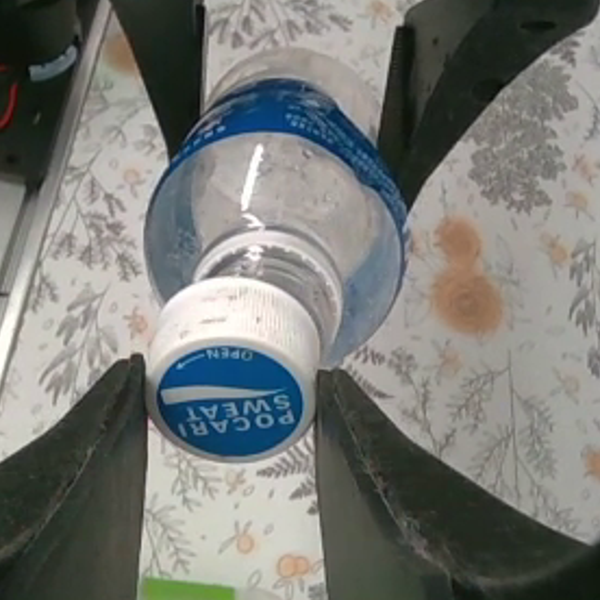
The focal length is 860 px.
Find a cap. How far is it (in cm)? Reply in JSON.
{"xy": [235, 344], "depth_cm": 13.4}
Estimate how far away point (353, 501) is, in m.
0.100
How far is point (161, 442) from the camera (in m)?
0.450
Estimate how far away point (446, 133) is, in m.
0.227
